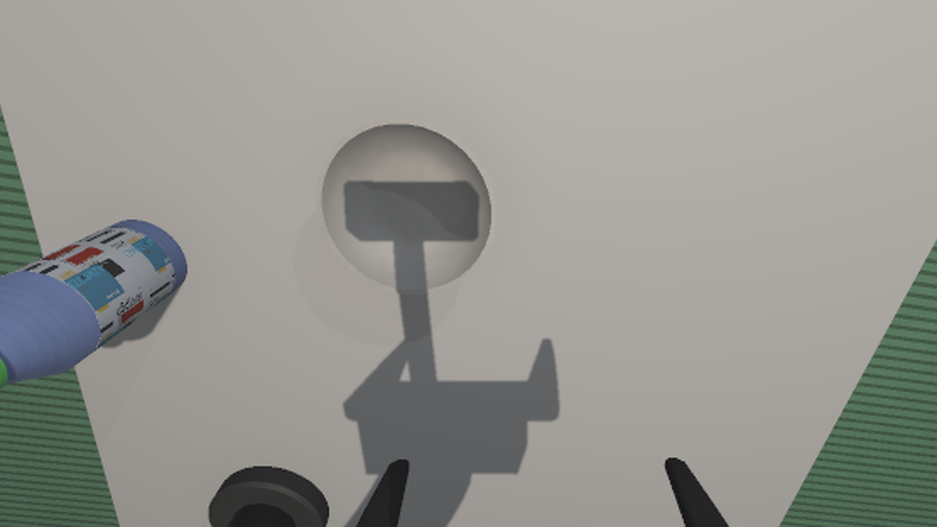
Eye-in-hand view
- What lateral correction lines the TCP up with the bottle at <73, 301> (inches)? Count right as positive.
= -8.6
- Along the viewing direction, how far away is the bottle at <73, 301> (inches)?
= 10.1
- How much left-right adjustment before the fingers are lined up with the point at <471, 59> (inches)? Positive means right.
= -1.0
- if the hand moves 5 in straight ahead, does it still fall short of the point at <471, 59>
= Yep.
